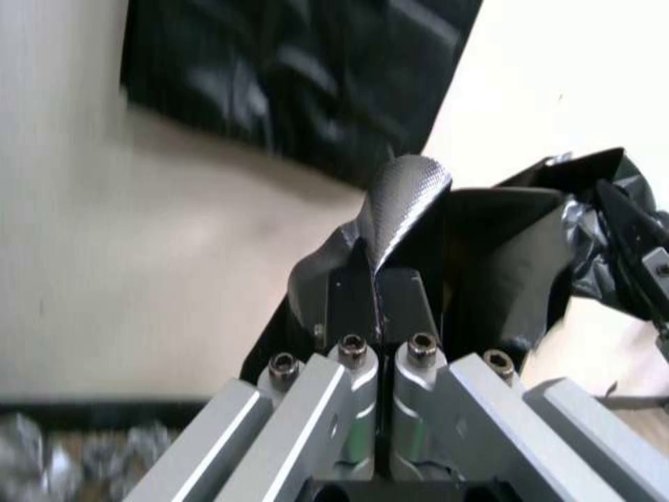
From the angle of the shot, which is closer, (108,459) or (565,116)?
(108,459)

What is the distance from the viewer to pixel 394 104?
377 millimetres

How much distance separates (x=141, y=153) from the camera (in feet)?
1.167

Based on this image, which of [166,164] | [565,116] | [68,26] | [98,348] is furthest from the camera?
[565,116]

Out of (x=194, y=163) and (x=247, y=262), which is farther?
(x=247, y=262)

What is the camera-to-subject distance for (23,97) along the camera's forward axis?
0.301m

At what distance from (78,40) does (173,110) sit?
0.096 metres

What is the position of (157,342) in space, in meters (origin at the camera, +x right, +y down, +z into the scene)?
(-0.242, 0.092, 0.464)

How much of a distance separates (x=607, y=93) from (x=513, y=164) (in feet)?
0.591

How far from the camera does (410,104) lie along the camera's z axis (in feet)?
1.263

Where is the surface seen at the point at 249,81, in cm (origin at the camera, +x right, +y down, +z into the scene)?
(-7.9, -11.9, 31.5)

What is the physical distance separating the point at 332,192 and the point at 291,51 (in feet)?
0.546

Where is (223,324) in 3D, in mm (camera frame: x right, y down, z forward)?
(-160, 78, 492)

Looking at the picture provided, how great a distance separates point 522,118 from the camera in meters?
0.520

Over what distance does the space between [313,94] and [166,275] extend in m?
0.249

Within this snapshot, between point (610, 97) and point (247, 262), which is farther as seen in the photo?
point (610, 97)

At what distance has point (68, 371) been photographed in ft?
1.428

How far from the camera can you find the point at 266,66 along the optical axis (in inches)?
12.47

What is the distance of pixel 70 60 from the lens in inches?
11.84

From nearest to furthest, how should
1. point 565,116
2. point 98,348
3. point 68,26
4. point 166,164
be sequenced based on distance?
point 68,26 < point 166,164 < point 98,348 < point 565,116

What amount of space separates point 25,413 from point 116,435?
0.108 m

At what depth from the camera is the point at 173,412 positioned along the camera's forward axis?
1.725 ft

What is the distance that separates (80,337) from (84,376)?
53 mm
